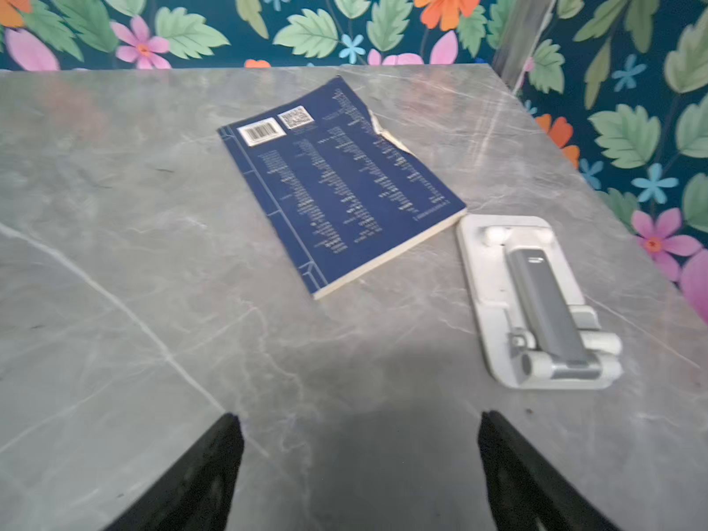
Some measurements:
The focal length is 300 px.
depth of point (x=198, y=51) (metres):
0.35
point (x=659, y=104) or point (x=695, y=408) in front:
point (x=695, y=408)
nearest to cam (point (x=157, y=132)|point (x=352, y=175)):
point (x=352, y=175)
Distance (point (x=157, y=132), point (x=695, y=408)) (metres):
0.43
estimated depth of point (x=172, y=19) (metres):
0.32
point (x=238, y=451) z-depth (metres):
0.10
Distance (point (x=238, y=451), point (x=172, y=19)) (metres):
0.42
